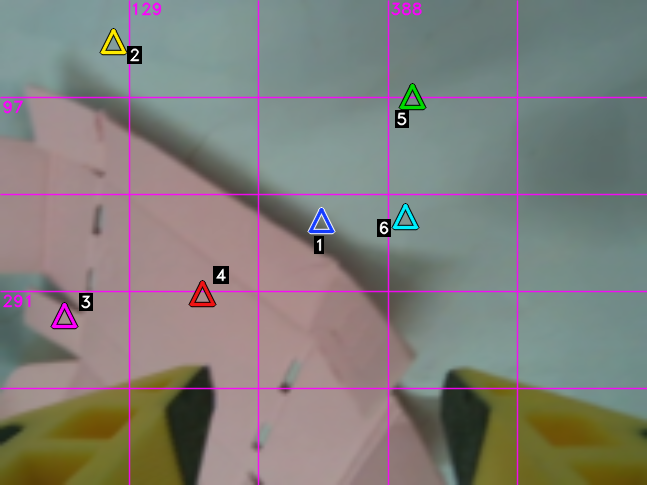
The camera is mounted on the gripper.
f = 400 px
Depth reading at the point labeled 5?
13 centimeters.

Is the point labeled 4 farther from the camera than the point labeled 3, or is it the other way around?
The point labeled 3.

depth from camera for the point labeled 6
14 centimeters.

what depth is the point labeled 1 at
16 centimeters.

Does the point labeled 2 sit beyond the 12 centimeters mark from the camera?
Yes.

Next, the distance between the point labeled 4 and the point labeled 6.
11 centimeters.

